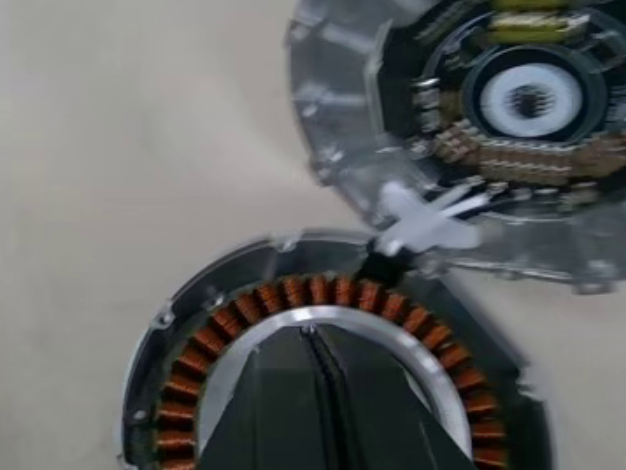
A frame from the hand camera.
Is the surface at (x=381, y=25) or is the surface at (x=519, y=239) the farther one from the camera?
the surface at (x=519, y=239)
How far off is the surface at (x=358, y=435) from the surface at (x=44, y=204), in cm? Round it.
14 cm
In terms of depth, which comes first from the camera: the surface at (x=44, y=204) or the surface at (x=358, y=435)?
the surface at (x=358, y=435)
